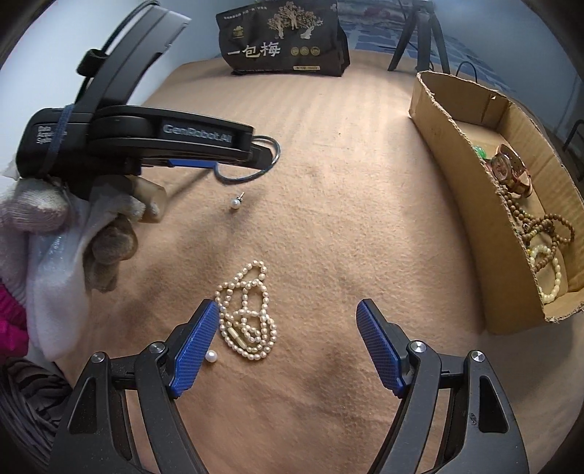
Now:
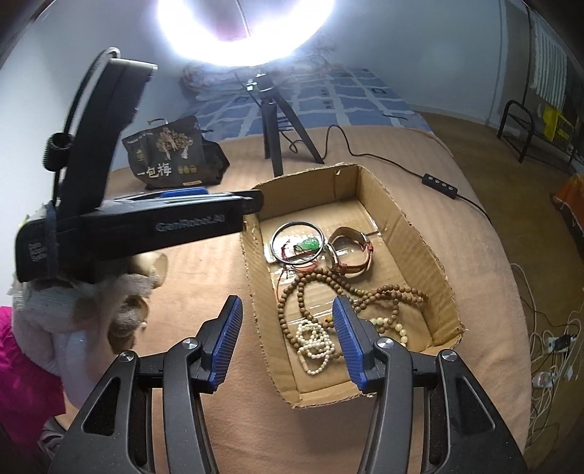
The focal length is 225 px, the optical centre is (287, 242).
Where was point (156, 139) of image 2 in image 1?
[269, 14]
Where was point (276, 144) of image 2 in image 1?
[427, 51]
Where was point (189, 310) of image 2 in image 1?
[330, 187]
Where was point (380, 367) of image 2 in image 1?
on the gripper
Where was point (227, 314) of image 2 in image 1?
on the gripper
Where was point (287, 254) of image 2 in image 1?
hidden
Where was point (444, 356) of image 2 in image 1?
on the gripper
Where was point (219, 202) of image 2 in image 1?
moved
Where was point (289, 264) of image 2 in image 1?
hidden
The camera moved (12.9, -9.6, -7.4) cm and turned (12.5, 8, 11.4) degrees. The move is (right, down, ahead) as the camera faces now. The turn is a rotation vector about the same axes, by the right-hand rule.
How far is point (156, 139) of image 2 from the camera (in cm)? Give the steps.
Match in image 1: (269, 14)
Lens distortion: too large to triangulate
Depth by eye: about 35.7 cm
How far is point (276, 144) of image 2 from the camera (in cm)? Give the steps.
Match in image 1: (427, 51)
Lens distortion: too large to triangulate
Depth by eye: about 33.0 cm
